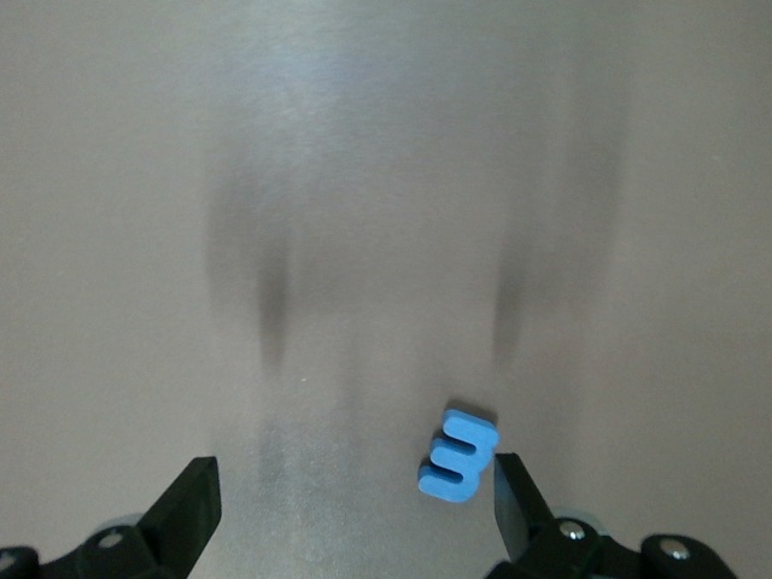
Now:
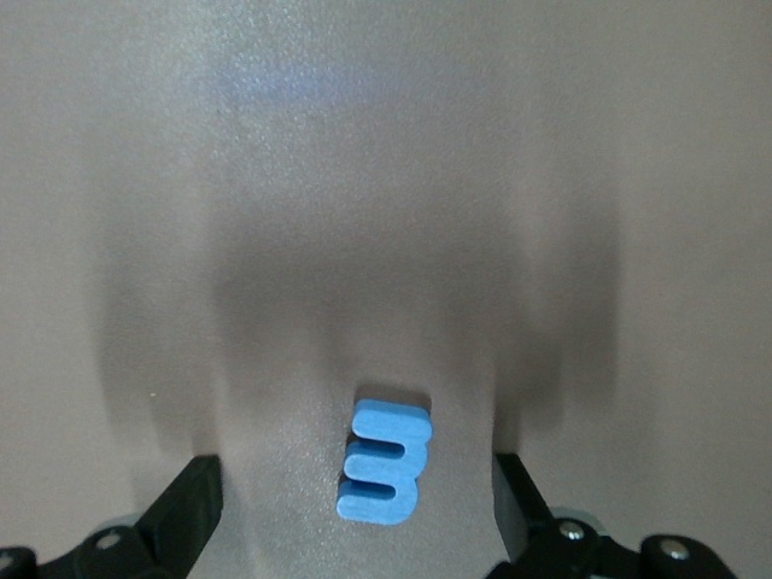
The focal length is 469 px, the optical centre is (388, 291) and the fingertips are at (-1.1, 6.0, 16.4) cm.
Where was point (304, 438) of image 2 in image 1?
[403, 429]
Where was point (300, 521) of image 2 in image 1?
[388, 489]
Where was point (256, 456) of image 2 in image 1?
[364, 436]
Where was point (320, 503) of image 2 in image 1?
[407, 478]
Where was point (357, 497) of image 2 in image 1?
[435, 478]
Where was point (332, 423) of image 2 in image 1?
[425, 422]
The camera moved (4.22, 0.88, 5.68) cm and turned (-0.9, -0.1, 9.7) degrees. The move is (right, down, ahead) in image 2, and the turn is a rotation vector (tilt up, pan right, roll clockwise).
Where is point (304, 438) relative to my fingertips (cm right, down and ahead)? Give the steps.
Match in image 1: (403, 429)
Lens distortion: small
Without the rotation = (403, 429) rotated by (0.9, 0.1, -9.7) degrees = (426, 417)
Parallax in x = 426 − 304 = 122 px
Pixels from centre = 426 − 388 = 38 px
Depth = (focal length × move right − pixels from centre × move ahead) / parallax = (469 × 4.22 − 38 × 5.68) / 122 = (1979.18 − 215.84) / 122 = 1763.34 / 122 = 14.5 cm
Right of the camera = (x − centre x) × depth / focal length = (304 − 388) × 14.5 / 469 = -2.6 cm
Down from the camera = (y − centre y) × depth / focal length = (438 − 291) × 14.5 / 469 = 4.5 cm
From the fingertips = (right, down, depth) − fingertips = (-2.6, 4.5, 14.5) − (-1.1, 6.0, 16.4) = (-1.5, -1.5, -1.9) cm
Between the fingers? maybe
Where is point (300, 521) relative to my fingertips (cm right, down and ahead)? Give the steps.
Match in image 1: (388, 489)
Lens distortion: small
Without the rotation = (388, 489) rotated by (0.9, 0.1, -9.7) degrees = (421, 478)
Parallax in x = 421 − 300 = 121 px
Pixels from centre = 421 − 388 = 33 px
Depth = (focal length × move right − pixels from centre × move ahead) / parallax = (469 × 4.22 − 33 × 5.68) / 121 = (1979.18 − 187.44) / 121 = 1791.74 / 121 = 14.8 cm
Right of the camera = (x − centre x) × depth / focal length = (300 − 388) × 14.8 / 469 = -2.8 cm
Down from the camera = (y − centre y) × depth / focal length = (521 − 291) × 14.8 / 469 = 7.3 cm
From the fingertips = (right, down, depth) − fingertips = (-2.8, 7.3, 14.8) − (-1.1, 6.0, 16.4) = (-1.7, 1.3, -1.6) cm
Between the fingers? maybe
